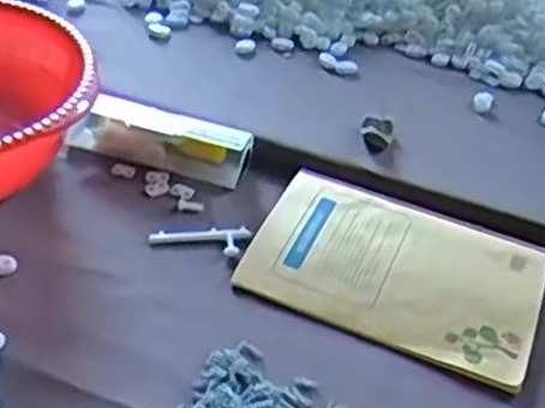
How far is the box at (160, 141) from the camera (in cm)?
66.2
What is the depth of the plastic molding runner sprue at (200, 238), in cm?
60.1
